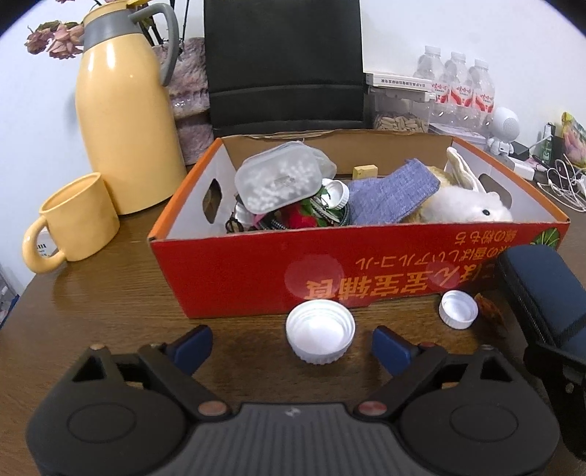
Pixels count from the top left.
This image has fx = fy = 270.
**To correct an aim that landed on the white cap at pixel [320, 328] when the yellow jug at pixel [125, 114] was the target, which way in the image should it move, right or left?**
Left.

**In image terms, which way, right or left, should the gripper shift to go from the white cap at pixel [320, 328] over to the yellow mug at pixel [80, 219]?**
Left.

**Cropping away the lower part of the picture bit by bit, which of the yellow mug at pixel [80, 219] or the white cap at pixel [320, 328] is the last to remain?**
The yellow mug.

